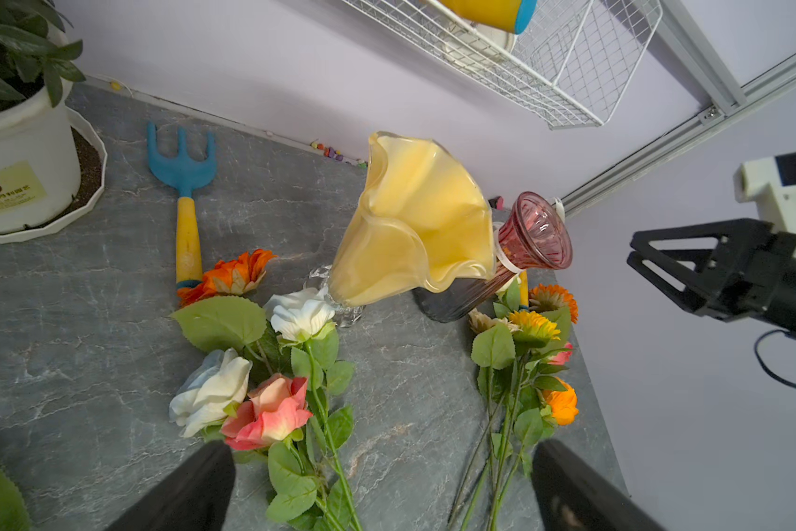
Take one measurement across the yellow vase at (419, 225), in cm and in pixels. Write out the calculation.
True span ≈ 13.6 cm
Endpoints: (409, 289), (434, 142)
Span in the image = √((434 − 409)² + (289 − 142)²) = 149 px
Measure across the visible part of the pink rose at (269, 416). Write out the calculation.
True span ≈ 5.4 cm
Endpoints: (252, 390), (284, 438)
Span in the image = √((284 − 252)² + (438 − 390)²) = 58 px
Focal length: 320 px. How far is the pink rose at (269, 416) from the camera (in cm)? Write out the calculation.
Depth = focal length × true span ÷ span in the image = 320 × 5.4 ÷ 58 = 29.8 cm
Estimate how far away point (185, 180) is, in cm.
37.7
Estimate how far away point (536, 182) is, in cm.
74.0
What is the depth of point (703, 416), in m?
0.567
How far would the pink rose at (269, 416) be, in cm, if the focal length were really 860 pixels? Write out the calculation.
Depth = focal length × true span ÷ span in the image = 860 × 5.4 ÷ 58 = 80.1 cm
